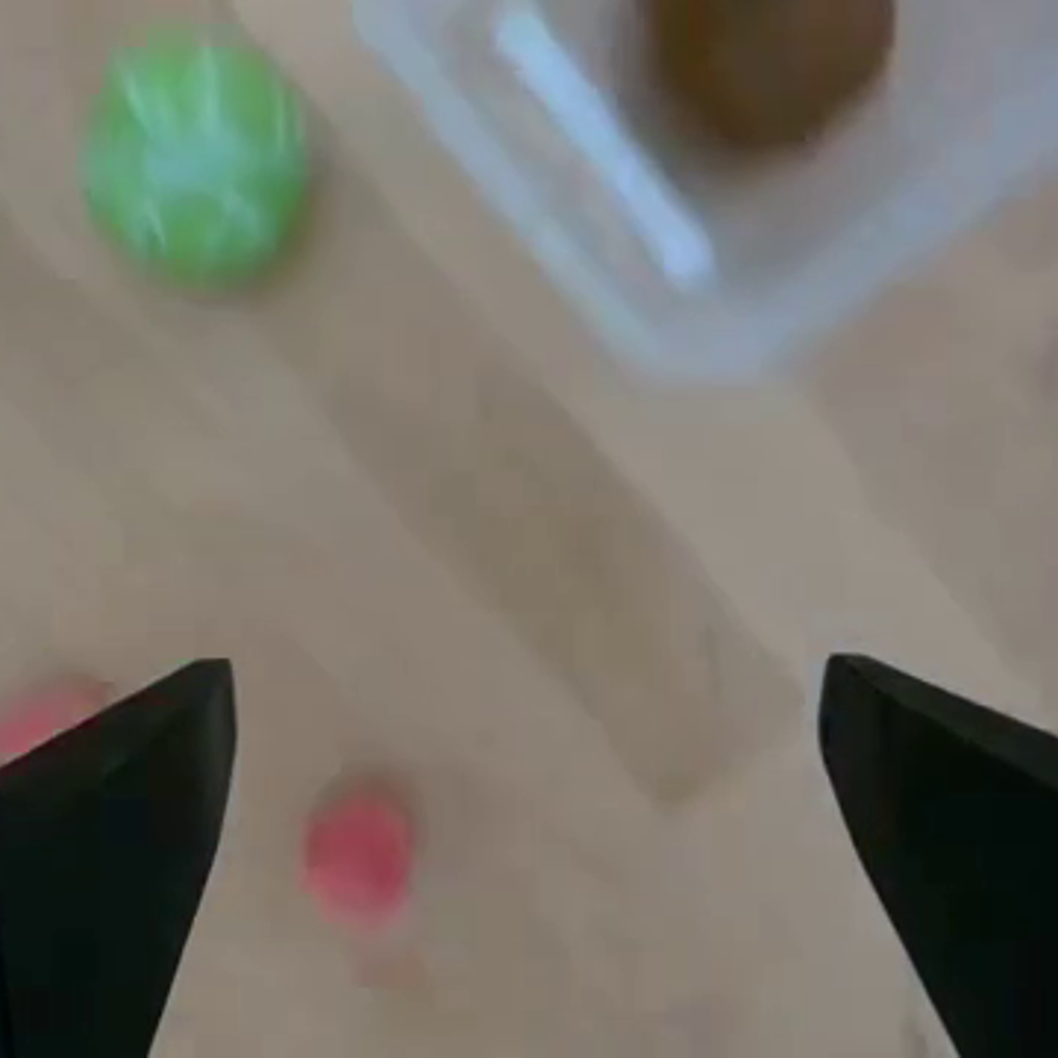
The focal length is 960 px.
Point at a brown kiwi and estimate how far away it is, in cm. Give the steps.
Location: (765, 63)
Opposite edges: (656, 74), (877, 74)
Size in the image = 877 − 656 = 221 px
True size ≈ 4.4 cm
Depth = focal length × true size / size in the image = 960 × 4.4 / 221 = 19.1 cm
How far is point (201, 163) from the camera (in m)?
0.196
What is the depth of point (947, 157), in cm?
22.8
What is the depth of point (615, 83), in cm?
22.9
